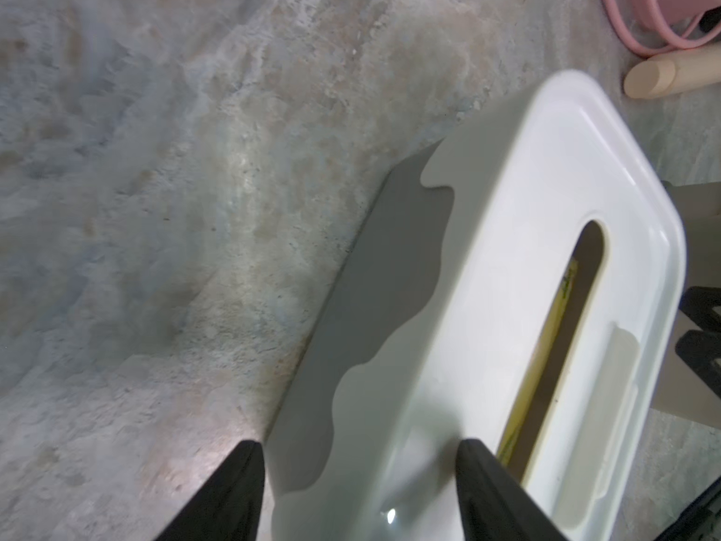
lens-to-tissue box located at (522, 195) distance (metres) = 0.104
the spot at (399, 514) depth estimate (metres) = 0.085
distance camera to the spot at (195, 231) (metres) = 0.133
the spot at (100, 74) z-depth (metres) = 0.117
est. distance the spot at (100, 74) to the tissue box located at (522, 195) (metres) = 0.157
